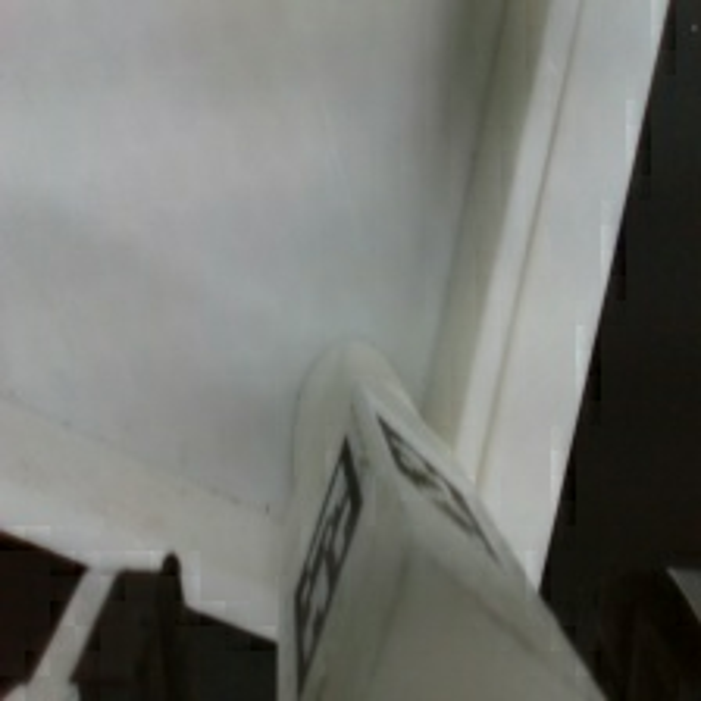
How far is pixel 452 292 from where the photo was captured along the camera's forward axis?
0.139 m

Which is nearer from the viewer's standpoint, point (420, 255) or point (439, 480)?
point (439, 480)

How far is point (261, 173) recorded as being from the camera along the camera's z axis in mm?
131

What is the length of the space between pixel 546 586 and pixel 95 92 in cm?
15.2

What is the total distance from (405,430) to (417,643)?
47 millimetres

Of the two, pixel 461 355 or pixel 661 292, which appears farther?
pixel 661 292

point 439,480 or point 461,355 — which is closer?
point 439,480

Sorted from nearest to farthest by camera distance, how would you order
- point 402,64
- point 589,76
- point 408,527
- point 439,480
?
1. point 408,527
2. point 439,480
3. point 589,76
4. point 402,64

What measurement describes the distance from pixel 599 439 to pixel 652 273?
3.2 centimetres

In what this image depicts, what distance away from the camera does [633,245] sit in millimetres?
149

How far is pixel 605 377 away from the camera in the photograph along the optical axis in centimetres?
15.3

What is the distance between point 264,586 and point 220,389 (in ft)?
0.114

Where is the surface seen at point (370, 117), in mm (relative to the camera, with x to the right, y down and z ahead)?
(4, -35, 133)

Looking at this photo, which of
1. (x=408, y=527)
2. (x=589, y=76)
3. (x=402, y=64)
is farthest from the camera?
(x=402, y=64)

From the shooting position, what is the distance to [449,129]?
0.137m

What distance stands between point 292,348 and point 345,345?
0.015m

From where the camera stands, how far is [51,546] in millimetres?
108

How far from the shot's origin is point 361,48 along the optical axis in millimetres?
131

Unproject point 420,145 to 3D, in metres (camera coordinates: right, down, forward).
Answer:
(0.018, -0.031, 0.136)

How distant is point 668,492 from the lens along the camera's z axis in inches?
6.34

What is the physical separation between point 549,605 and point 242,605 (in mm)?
99

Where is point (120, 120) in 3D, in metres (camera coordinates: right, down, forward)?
(-0.059, -0.032, 0.125)

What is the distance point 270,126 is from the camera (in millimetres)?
130
